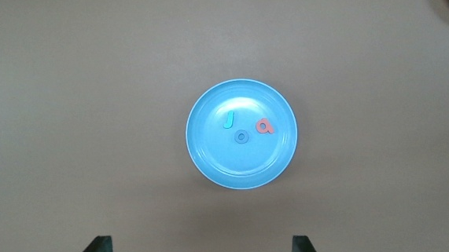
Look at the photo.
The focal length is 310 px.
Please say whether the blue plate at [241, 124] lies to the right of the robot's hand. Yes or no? Yes
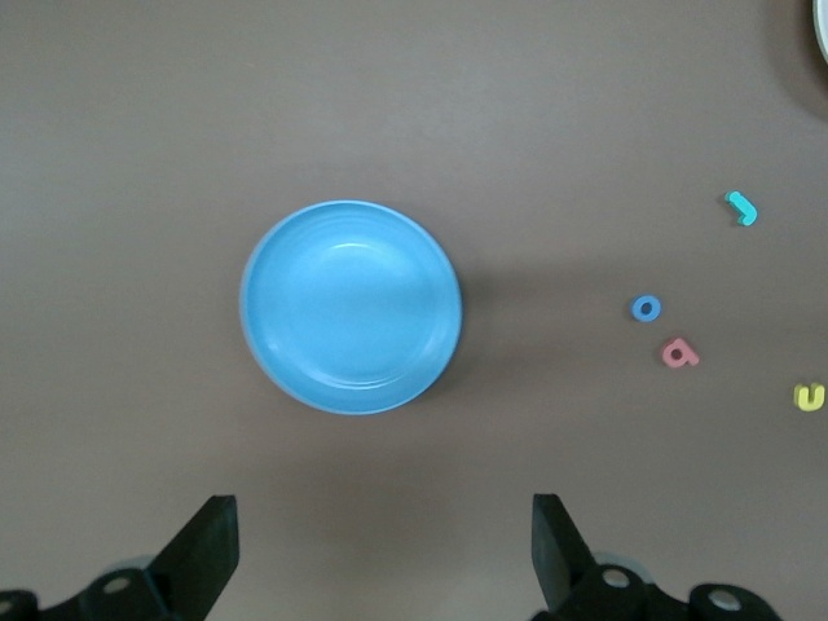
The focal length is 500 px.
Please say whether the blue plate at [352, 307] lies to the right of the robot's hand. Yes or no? No
